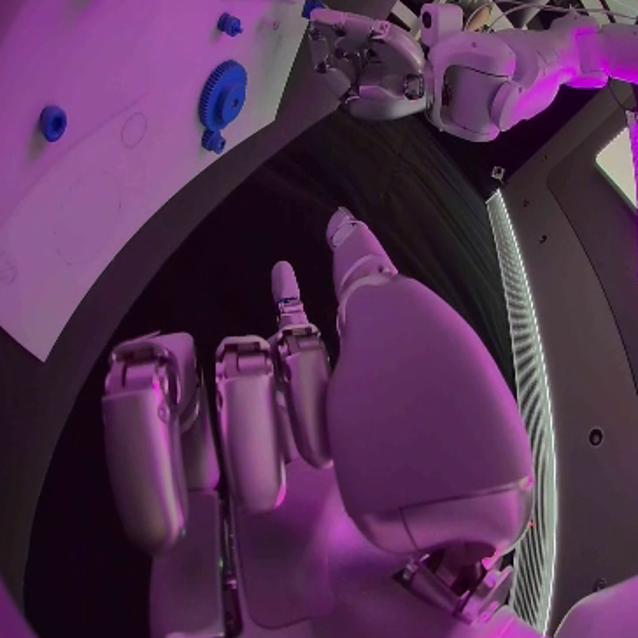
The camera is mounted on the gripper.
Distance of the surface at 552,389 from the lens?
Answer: 963 millimetres
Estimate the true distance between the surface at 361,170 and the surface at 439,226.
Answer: 612 millimetres
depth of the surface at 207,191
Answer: 315 millimetres
